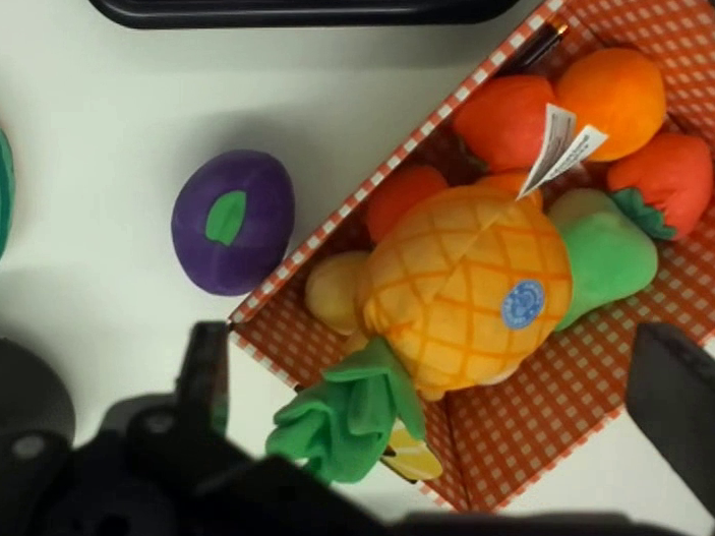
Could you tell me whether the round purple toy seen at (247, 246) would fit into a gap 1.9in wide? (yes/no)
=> no
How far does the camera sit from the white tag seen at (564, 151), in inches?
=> 13.0in
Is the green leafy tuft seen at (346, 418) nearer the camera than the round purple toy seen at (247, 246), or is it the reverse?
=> the green leafy tuft
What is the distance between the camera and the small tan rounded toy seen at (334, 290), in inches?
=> 15.8in
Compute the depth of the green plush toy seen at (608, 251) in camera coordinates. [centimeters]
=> 37.8cm
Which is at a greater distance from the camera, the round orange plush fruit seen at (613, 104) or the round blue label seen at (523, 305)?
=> the round orange plush fruit
